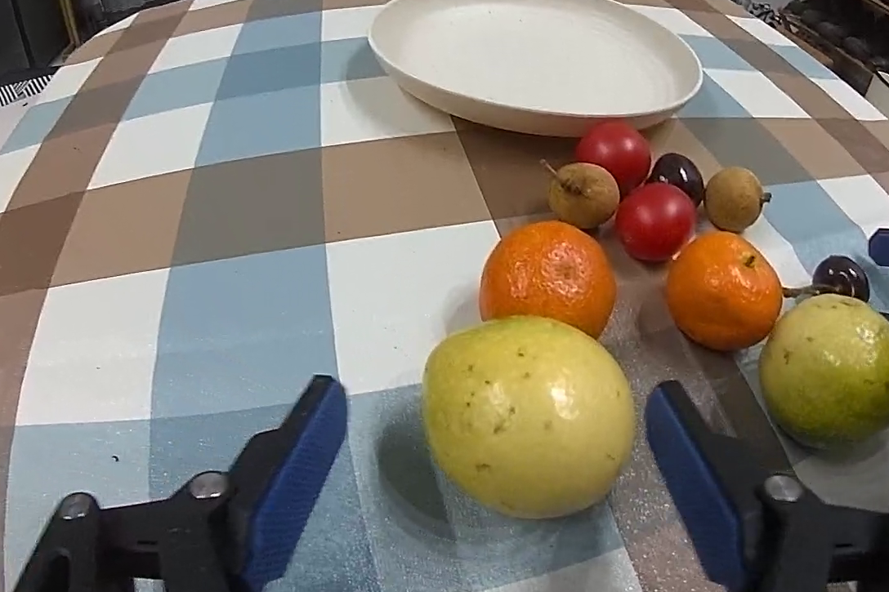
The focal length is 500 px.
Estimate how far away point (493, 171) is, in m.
0.223
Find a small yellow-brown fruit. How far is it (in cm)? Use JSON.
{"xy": [734, 194], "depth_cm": 19.4}
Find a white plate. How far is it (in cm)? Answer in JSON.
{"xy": [511, 54], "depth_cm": 30.1}
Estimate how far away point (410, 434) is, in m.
0.137
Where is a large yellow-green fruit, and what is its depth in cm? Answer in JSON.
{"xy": [529, 411], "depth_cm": 9.6}
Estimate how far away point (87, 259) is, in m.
0.165
